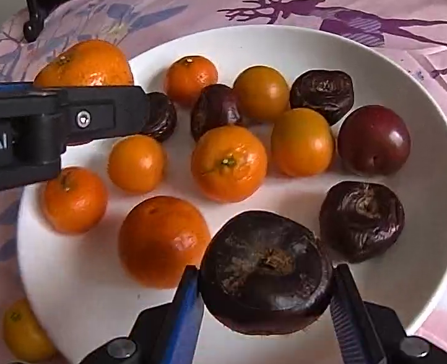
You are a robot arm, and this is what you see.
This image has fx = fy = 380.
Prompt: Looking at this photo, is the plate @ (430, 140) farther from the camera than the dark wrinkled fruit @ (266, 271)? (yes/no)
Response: yes

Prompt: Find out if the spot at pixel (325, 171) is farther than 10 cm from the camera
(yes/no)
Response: yes

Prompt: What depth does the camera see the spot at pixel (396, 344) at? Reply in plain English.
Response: Looking through the camera, the spot at pixel (396, 344) is about 7.2 cm away.

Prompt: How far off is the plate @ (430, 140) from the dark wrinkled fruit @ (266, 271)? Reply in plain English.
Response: In the real scene, the dark wrinkled fruit @ (266, 271) and the plate @ (430, 140) are separated by 13.6 cm, point to point.

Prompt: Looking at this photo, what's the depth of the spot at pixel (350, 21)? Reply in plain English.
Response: From the lens, the spot at pixel (350, 21) is about 30.9 cm away.

